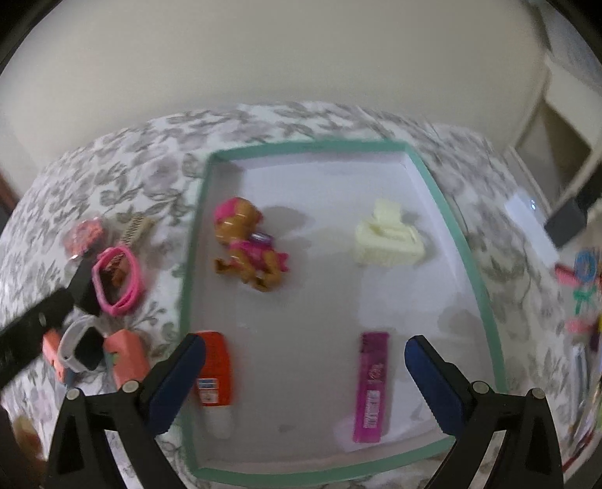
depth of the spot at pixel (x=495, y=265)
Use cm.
From the lens, the spot at pixel (x=495, y=265) is about 19.3 centimeters away.
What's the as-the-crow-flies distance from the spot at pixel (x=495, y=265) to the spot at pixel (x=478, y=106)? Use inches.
The 3D distance between the spot at pixel (x=495, y=265) and the spot at pixel (x=478, y=106) comes to 13.9 inches.
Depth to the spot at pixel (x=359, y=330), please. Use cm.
The spot at pixel (x=359, y=330) is at a depth of 16.4 centimeters.
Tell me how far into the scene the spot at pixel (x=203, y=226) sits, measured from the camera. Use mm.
The range from the camera to the spot at pixel (x=203, y=226) is 202 millimeters.
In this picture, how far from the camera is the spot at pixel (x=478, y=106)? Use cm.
The estimated depth of the spot at pixel (x=478, y=106) from the camera is 31.8 centimeters.
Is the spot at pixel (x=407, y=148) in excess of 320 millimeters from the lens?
No.
